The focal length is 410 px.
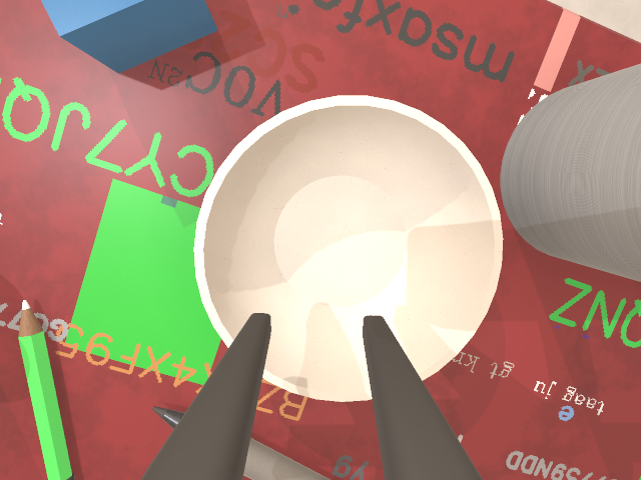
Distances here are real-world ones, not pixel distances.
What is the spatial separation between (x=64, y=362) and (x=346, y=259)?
0.123 m

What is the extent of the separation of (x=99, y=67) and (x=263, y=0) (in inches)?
2.61

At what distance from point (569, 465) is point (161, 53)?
0.255 m

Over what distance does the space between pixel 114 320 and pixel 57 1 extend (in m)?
0.113

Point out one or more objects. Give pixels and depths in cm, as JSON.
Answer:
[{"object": "bowl", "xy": [349, 241], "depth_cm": 16.7}, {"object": "pencil", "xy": [43, 396], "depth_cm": 16.1}, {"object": "marker", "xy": [258, 457], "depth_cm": 17.0}]

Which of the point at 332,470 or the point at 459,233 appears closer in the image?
the point at 459,233

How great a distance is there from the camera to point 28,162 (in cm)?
15.6

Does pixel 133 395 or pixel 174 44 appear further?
pixel 133 395

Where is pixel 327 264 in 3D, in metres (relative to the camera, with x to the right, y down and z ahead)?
(0.003, 0.010, 0.168)

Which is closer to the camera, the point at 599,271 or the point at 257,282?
the point at 257,282

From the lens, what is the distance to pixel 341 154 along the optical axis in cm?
15.5

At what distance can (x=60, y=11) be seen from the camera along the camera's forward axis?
0.113m

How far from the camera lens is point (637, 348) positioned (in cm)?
19.0

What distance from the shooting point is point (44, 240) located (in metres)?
0.161

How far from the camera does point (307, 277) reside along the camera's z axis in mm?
168

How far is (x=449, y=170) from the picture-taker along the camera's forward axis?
14.5 centimetres

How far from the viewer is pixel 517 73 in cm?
16.7

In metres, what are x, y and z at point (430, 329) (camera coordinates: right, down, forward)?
(0.042, 0.034, 0.156)
